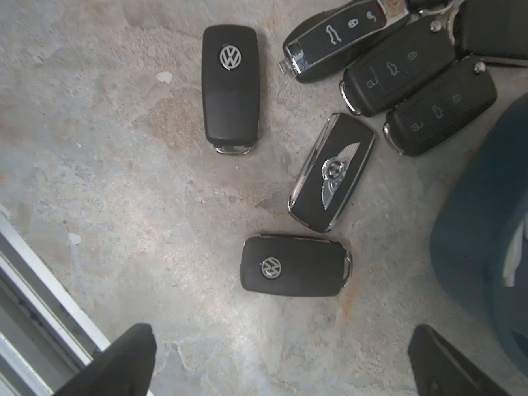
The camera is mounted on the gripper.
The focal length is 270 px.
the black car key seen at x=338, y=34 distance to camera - 0.158 m
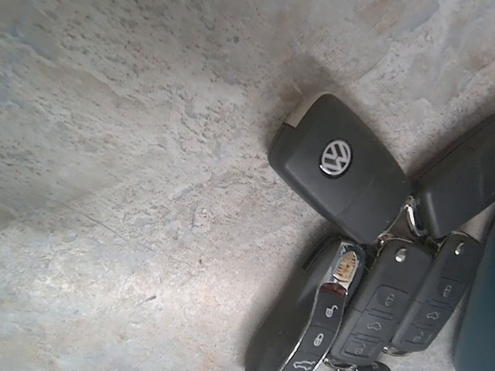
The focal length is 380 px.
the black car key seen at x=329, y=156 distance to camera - 0.134 m
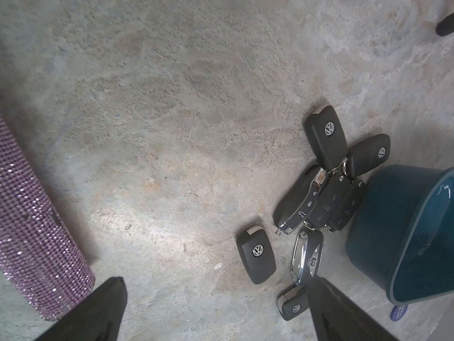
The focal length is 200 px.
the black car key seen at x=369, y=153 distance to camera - 0.224 m
